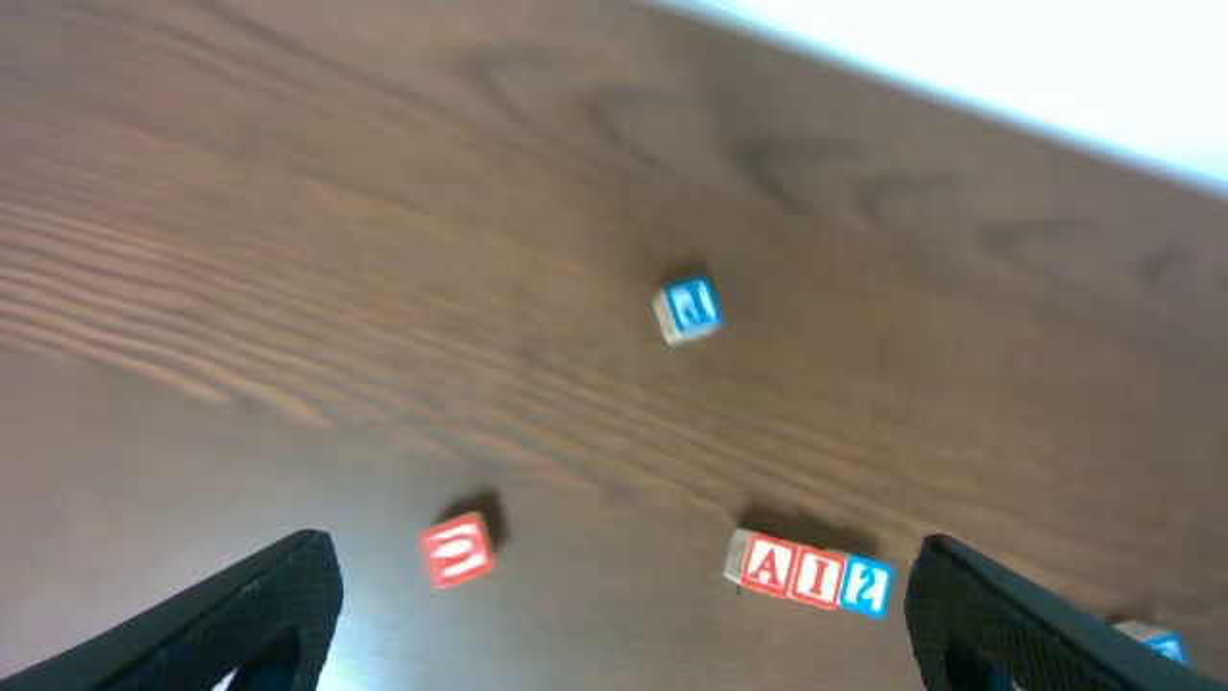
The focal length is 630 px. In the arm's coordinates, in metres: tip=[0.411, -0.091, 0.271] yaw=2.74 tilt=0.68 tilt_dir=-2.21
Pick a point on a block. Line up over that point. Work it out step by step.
Block: pixel (457, 553)
Spot straight below the gripper: (526, 498)
Offset right in the image ≈ -0.037 m
Offset up in the image ≈ -0.028 m
Image right, in the arm's axes = (cos(yaw), sin(yaw)) = (cos(2.74), sin(2.74)) = (-0.920, 0.391)
Image up, in the arm's axes = (-sin(yaw), cos(yaw)) = (-0.391, -0.920)
Move = offset right × image right + offset up × image up = -0.037 × (-0.920, 0.391) + (-0.028) × (-0.391, -0.920) = (0.045, 0.011) m
Target = tip + move = (0.411, -0.091) + (0.045, 0.011) = (0.456, -0.080) m
Distance to move = √(0.045² + 0.011²) = 0.046 m
Already lined up (within 0.02 m)? 0.046 ≥ 0.02, so no
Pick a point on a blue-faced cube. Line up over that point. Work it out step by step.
Blue-faced cube: pixel (687, 308)
Spot straight below the gripper: (526, 498)
Offset right in the image ≈ 0.090 m
Offset up in the image ≈ 0.113 m
Image right, in the arm's axes = (cos(yaw), sin(yaw)) = (cos(2.74), sin(2.74)) = (-0.920, 0.391)
Image up, in the arm's axes = (-sin(yaw), cos(yaw)) = (-0.391, -0.920)
Move = offset right × image right + offset up × image up = 0.090 × (-0.920, 0.391) + 0.113 × (-0.391, -0.920) = (-0.127, -0.069) m
Target = tip + move = (0.411, -0.091) + (-0.127, -0.069) = (0.284, -0.160) m
Distance to move = √((-0.127)² + (-0.069)²) = 0.145 m
Already lined up (within 0.02 m)? 0.145 ≥ 0.02, so no
